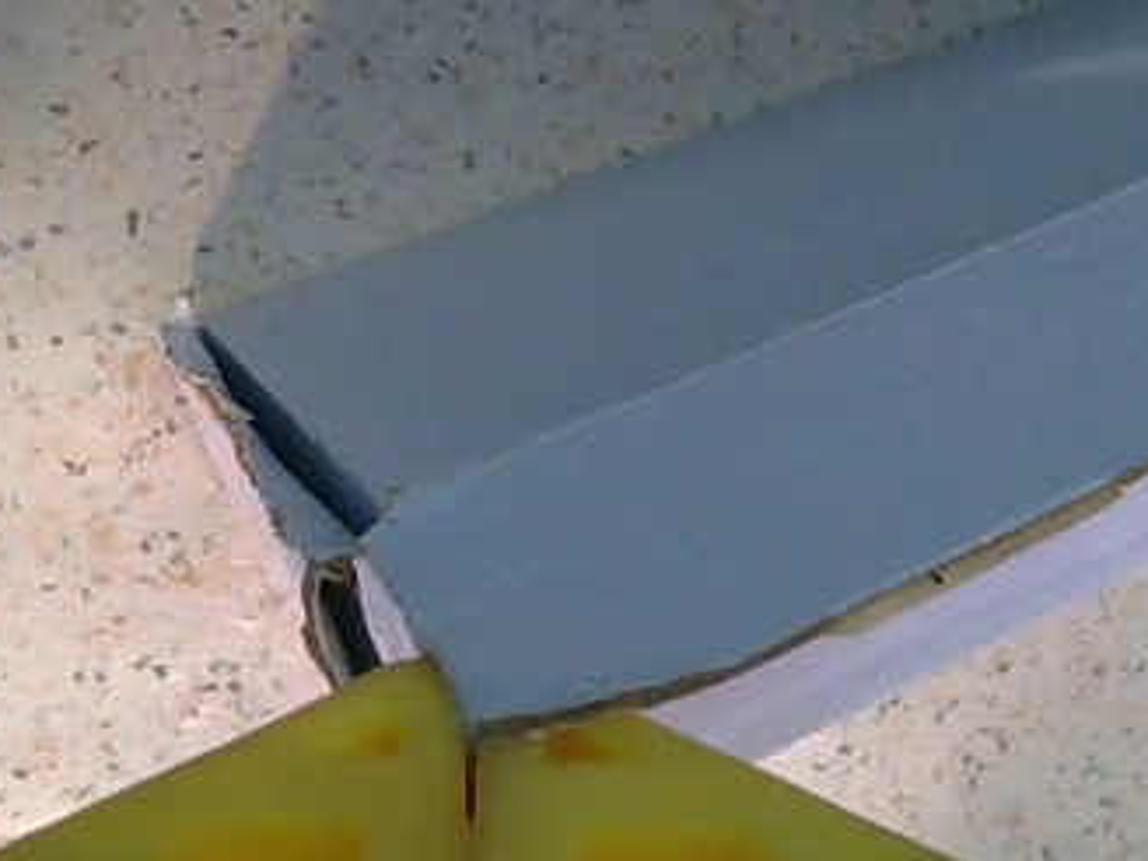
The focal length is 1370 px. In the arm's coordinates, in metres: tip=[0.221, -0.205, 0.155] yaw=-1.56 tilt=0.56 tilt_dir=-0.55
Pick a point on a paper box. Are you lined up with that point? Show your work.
Paper box: pixel (911, 428)
Spot straight below the gripper: (210, 453)
Offset right in the image: about 0.035 m
Offset up in the image: about 0.022 m
Image right, in the arm's axes = (cos(yaw), sin(yaw)) = (cos(-1.56), sin(-1.56)) = (0.011, -1.000)
Image up, in the arm's axes = (-sin(yaw), cos(yaw)) = (1.000, 0.011)
Move = offset right * image right + offset up * image up = 0.035 * (0.011, -1.000) + 0.022 * (1.000, 0.011) = (0.022, -0.035) m
Target = tip + move = (0.221, -0.205) + (0.022, -0.035) = (0.243, -0.240) m
Distance to move = sqrt(0.022^2 + (-0.035)^2) = 0.041 m
Lined up (within 0.02 m)? 0.041 >= 0.02, so no
